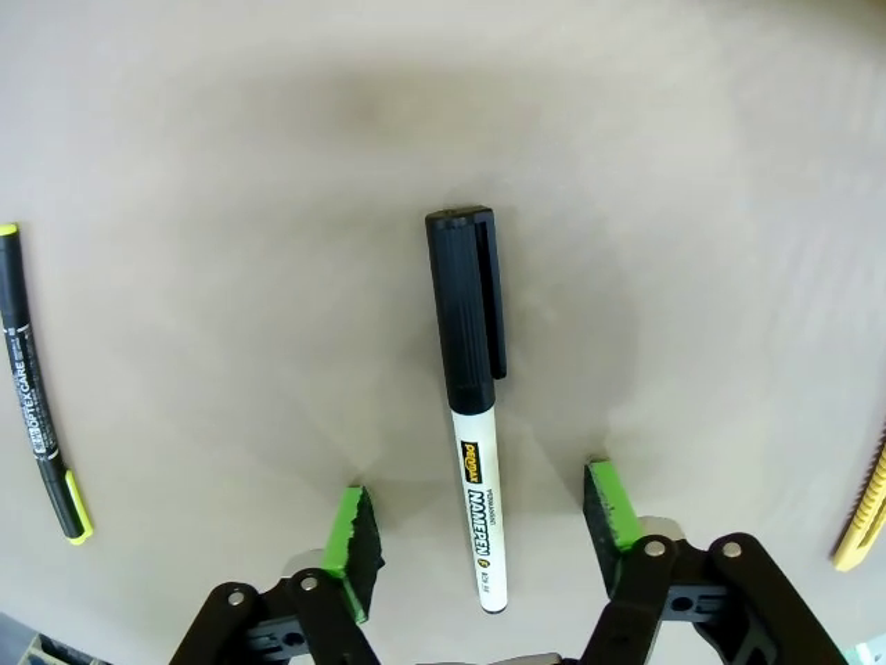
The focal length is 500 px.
### distance camera the black cap @ (460, 234)
About 11.1 centimeters.

### What's the grasp width for the black cap @ (460, 234)?
Close to 1.5 centimeters.

